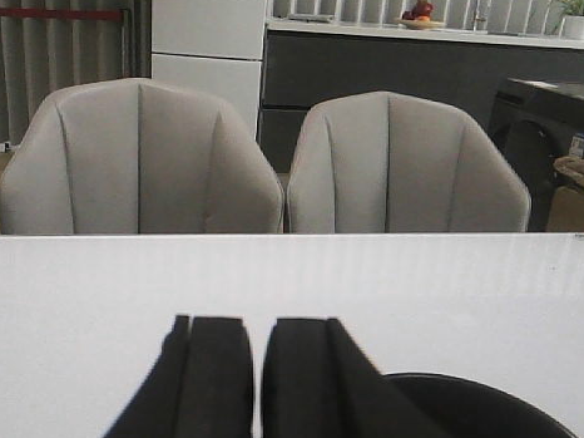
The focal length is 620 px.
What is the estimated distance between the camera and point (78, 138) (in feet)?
3.502

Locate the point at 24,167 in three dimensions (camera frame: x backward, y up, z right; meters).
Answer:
(-0.980, 0.083, -0.432)

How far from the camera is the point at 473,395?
0.448m

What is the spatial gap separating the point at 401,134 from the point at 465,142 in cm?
12.6

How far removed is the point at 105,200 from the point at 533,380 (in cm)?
77.0

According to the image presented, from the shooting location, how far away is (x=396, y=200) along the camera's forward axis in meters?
1.286

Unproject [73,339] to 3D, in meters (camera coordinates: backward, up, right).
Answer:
(-0.611, -0.121, -0.219)

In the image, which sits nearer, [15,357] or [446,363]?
[15,357]

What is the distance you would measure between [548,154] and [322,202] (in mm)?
1228

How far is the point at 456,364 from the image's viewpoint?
64.4 cm

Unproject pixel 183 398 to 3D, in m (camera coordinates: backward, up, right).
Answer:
(-0.093, -0.027, -0.016)

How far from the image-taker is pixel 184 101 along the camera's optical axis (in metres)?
1.148

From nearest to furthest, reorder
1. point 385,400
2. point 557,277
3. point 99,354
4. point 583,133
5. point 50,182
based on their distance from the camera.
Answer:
point 385,400
point 99,354
point 557,277
point 50,182
point 583,133

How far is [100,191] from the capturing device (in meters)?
1.096

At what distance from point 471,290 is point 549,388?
0.205m

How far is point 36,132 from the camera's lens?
3.361 feet

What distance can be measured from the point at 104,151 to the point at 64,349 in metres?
0.573

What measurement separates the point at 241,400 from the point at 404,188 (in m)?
1.215

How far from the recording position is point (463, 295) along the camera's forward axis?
31.33 inches

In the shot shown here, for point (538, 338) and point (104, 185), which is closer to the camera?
point (538, 338)

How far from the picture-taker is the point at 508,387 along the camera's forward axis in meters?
0.618

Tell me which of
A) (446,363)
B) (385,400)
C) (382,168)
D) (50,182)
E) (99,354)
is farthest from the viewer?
(382,168)

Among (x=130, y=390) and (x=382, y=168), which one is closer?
(x=130, y=390)
